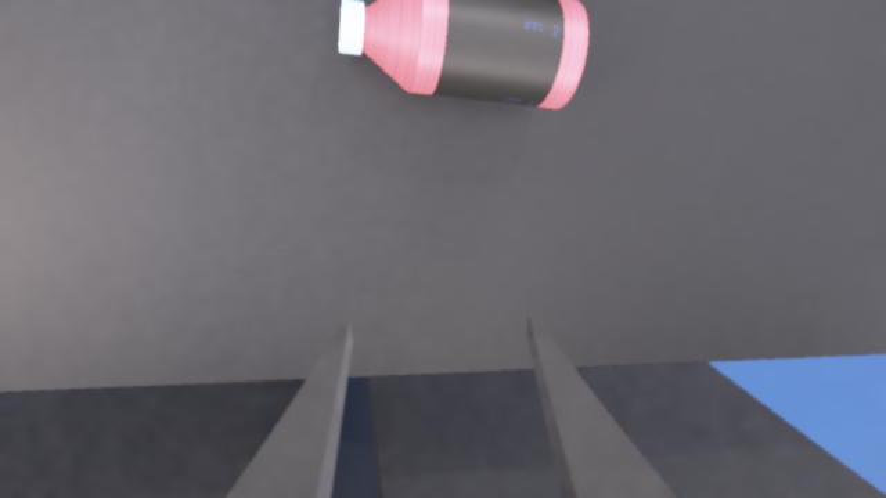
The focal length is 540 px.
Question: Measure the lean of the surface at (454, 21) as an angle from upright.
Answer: 77°.

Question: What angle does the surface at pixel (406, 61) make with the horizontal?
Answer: 49°.

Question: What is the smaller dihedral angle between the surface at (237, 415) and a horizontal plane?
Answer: 90°.

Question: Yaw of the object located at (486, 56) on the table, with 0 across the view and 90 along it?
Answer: 6°.

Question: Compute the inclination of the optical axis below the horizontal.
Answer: 70°.

